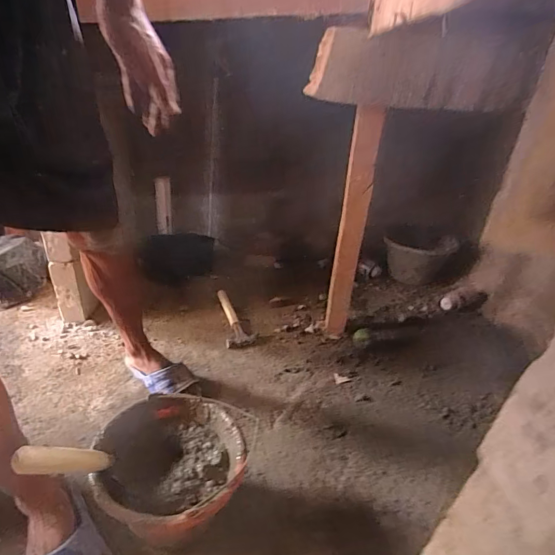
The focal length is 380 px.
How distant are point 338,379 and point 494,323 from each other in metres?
0.655

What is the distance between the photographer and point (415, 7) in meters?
0.566

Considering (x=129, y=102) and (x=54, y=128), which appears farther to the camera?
(x=129, y=102)

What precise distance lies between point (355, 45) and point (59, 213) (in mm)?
689

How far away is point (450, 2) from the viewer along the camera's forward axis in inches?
17.85

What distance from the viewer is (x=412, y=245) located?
1538mm

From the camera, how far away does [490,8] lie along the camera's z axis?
80.9 cm

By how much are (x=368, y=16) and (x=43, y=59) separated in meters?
0.636

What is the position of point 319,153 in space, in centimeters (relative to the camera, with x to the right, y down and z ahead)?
(13.2, -41.6, 140.1)

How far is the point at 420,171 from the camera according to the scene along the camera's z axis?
1545 mm

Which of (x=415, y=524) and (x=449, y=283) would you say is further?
(x=449, y=283)

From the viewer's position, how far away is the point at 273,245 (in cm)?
166.3

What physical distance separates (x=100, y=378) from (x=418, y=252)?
3.942ft

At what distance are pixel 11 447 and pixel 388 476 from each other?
2.202ft

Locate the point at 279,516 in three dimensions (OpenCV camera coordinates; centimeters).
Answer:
(0.1, 43.6, 64.1)

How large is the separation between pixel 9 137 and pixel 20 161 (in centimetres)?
2.9

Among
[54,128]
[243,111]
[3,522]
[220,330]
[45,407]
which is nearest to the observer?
[54,128]

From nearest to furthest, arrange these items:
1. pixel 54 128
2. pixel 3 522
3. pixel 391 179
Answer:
pixel 54 128, pixel 3 522, pixel 391 179

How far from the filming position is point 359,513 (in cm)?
66.6

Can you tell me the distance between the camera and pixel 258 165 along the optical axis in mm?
1462

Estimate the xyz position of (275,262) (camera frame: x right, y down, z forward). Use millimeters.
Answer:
(-23, -52, 1627)

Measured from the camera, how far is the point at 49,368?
912 mm
